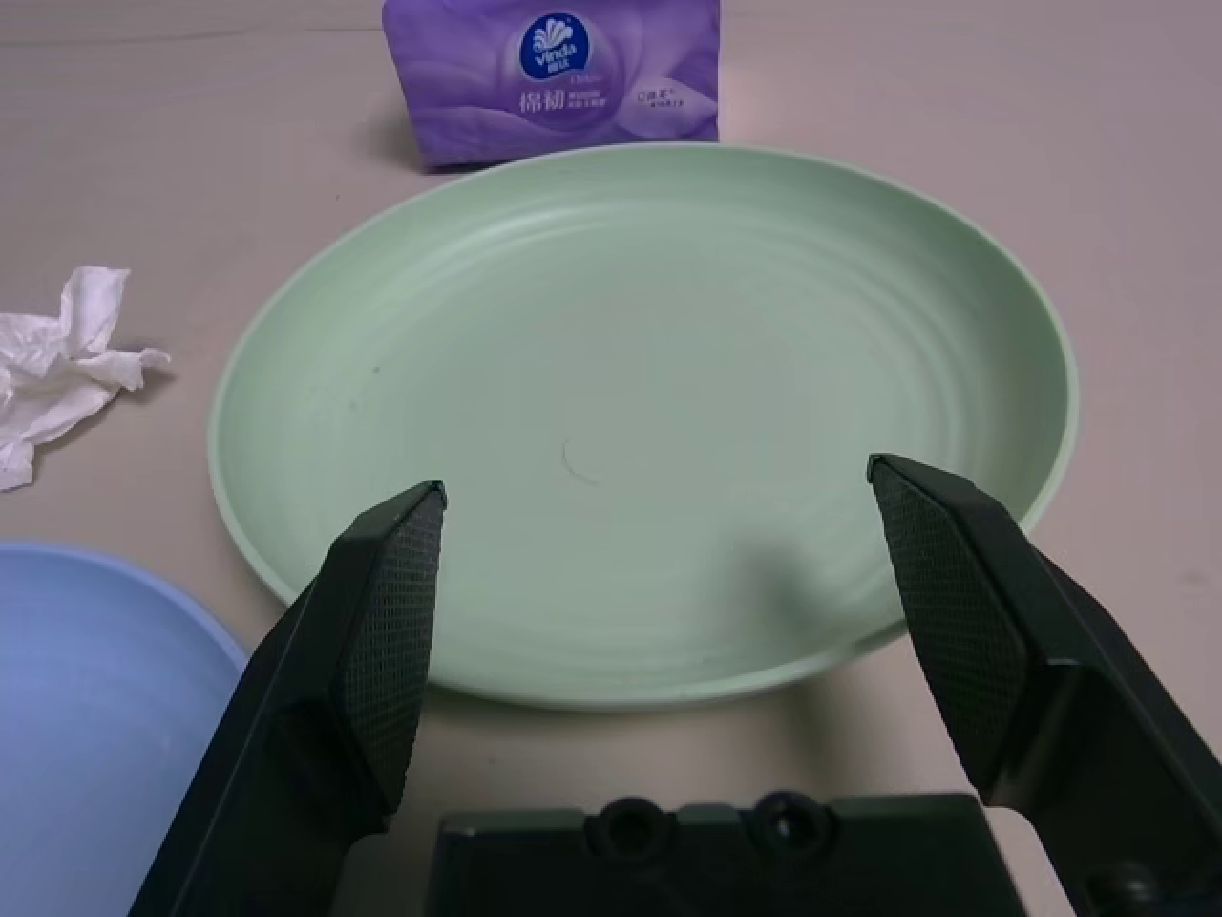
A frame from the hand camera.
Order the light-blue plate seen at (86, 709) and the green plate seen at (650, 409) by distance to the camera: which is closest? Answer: light-blue plate
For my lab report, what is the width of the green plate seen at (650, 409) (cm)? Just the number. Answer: 19.0
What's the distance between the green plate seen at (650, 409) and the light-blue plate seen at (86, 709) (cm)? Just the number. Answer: 14.3
